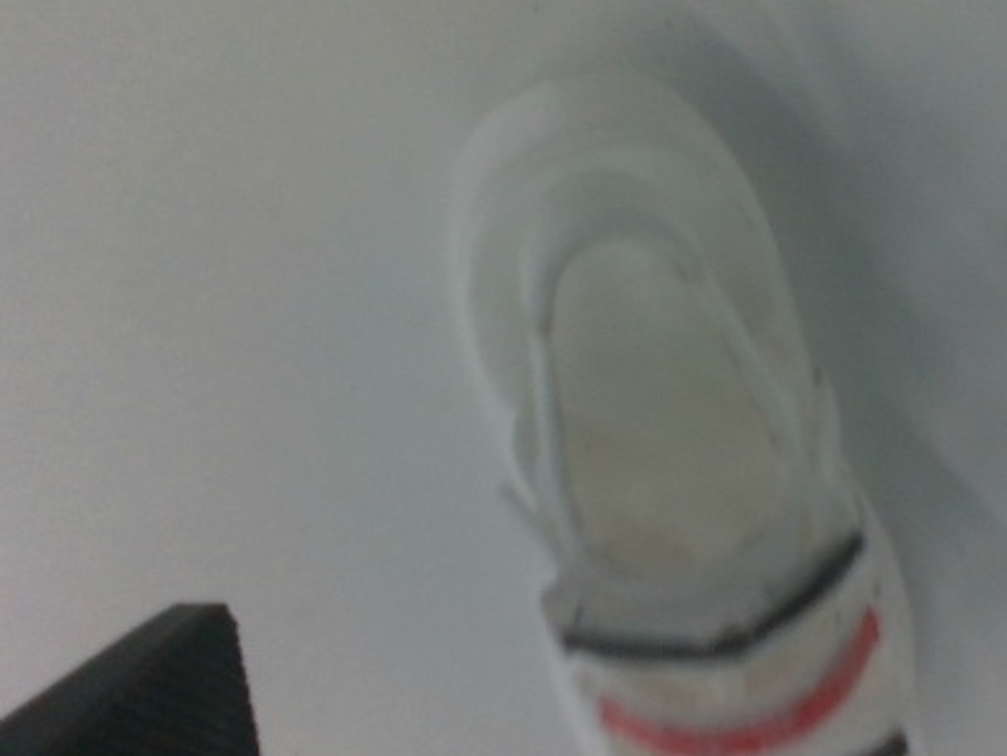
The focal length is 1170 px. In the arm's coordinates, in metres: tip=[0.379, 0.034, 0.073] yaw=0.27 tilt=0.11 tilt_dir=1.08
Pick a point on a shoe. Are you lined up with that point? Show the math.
Shoe: at (684, 565)
Going straight down, the gripper lands at: (656, 447)
Offset right in the image: about 0.003 m
Offset up in the image: about -0.019 m
Image right, in the arm's axes = (cos(yaw), sin(yaw)) = (cos(0.27), sin(0.27)) = (0.964, 0.267)
Image up, in the arm's axes = (-sin(yaw), cos(yaw)) = (-0.267, 0.964)
Move = offset right * image right + offset up * image up = 0.003 * (0.964, 0.267) + (-0.019) * (-0.267, 0.964) = (0.008, -0.018) m
Target = tip + move = (0.379, 0.034) + (0.008, -0.018) = (0.387, 0.016) m
Length of the move = sqrt(0.008^2 + (-0.018)^2) = 0.01970 m
Lined up (within 0.02 m)? 0.01970 < 0.02, so yes
